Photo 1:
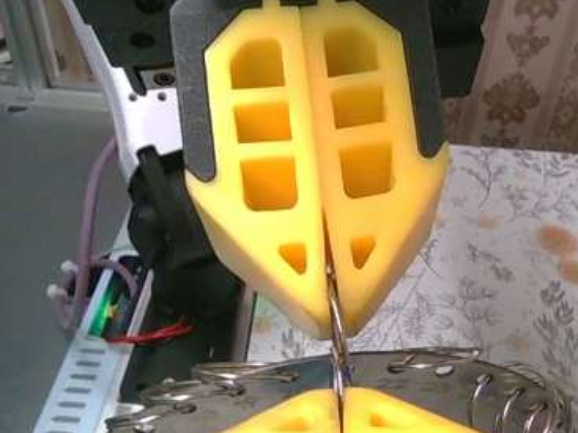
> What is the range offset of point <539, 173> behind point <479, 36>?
0.476 metres.
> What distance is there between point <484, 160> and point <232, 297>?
0.334 metres.
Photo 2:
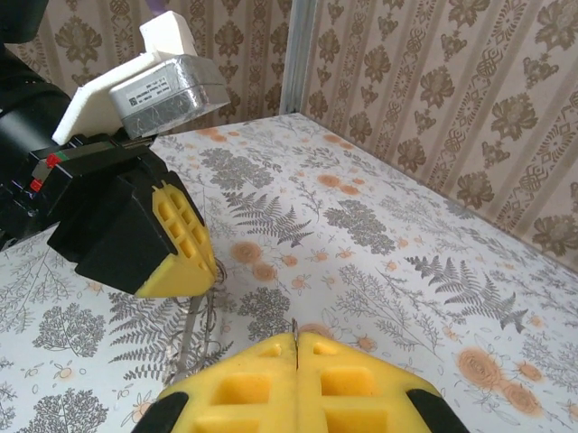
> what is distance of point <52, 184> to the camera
0.143 metres.
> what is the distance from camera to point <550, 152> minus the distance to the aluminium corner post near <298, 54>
-0.319 metres.
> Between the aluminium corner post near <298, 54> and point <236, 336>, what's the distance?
0.708 metres.
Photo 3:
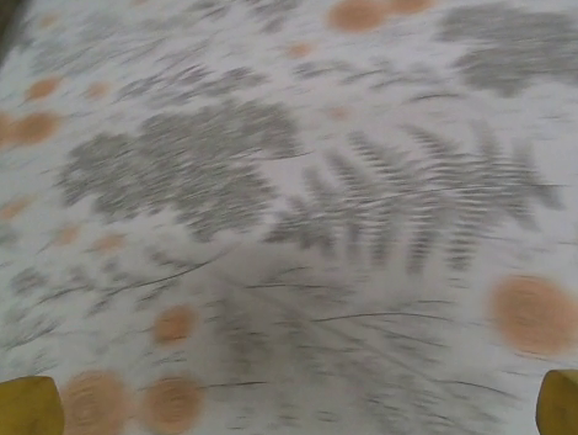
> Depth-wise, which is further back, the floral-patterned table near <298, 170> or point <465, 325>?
The floral-patterned table near <298, 170>.
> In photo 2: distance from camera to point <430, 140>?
0.669 metres.
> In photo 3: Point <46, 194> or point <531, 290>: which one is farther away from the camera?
Point <46, 194>.
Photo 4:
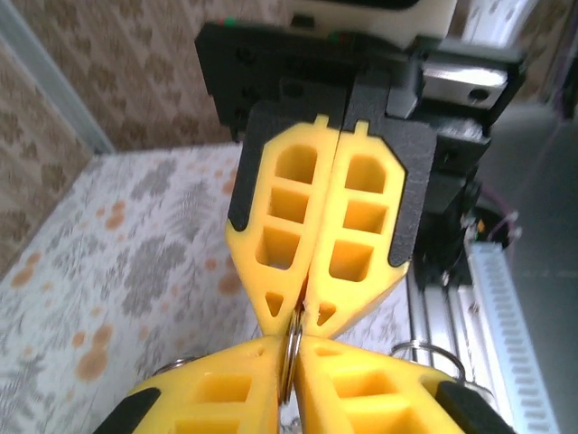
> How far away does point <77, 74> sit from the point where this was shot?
0.764 metres.
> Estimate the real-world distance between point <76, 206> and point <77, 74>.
0.292 metres.
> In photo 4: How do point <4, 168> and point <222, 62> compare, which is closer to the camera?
Point <222, 62>.
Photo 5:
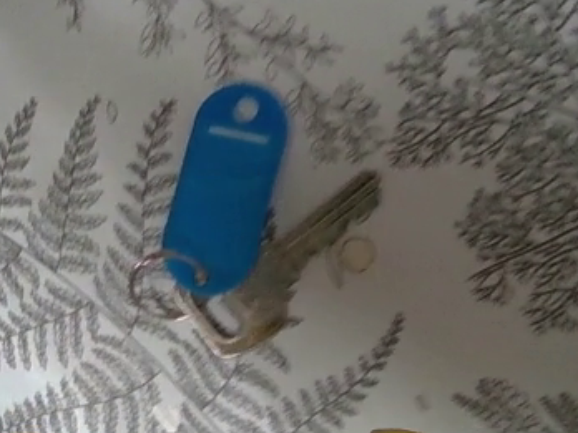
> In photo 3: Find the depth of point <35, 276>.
0.270 metres.
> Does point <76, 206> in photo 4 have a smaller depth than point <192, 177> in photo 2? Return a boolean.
False
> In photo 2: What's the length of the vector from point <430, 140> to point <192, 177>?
0.443 metres.
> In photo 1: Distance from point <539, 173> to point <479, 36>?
0.522 metres.
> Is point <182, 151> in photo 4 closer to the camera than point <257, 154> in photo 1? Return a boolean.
False
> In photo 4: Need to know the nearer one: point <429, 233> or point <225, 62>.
Point <225, 62>.
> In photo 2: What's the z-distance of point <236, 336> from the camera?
0.356 metres.
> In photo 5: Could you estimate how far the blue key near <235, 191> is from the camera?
0.144 metres.
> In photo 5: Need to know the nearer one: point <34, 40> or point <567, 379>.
Point <567, 379>.
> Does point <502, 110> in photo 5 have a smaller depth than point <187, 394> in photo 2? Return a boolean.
False
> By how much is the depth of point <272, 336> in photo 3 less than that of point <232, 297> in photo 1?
0.238 metres.
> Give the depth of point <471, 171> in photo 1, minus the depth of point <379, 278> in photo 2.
0.188 metres.
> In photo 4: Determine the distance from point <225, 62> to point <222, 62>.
0.001 metres.
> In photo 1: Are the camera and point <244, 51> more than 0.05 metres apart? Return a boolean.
True
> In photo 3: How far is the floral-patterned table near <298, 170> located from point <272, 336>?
0.100 metres.
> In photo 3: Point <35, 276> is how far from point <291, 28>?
0.239 metres.
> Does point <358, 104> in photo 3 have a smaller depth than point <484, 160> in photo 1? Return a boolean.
True
